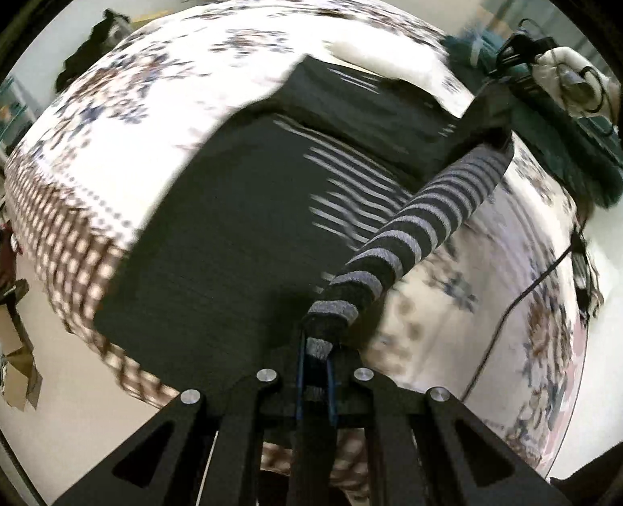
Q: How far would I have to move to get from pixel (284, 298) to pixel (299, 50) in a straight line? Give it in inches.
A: 20.9 inches
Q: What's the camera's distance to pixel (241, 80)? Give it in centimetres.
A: 34.3 centimetres
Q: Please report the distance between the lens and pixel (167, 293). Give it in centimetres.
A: 21.7 centimetres
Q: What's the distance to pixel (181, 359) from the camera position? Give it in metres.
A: 0.202 metres
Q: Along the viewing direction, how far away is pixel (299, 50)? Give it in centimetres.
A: 41.6 centimetres
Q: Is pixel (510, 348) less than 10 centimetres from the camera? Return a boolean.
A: false
